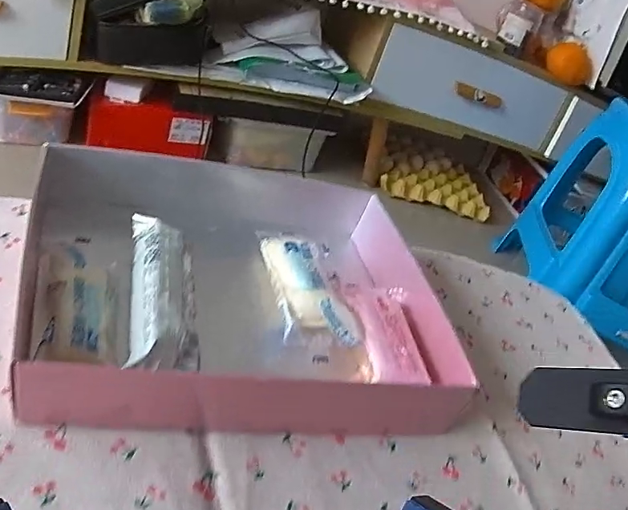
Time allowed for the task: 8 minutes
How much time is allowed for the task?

8 minutes

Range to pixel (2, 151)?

about 0.982 meters

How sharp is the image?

The image is somewhat soft and blurry, so the print on the packets is hard to read.

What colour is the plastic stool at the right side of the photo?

Bright blue

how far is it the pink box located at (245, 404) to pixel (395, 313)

about 0.136 meters

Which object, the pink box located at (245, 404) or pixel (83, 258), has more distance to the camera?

pixel (83, 258)

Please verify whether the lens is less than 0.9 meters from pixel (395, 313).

yes

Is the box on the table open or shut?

The box is open at the top, with packets visible inside.

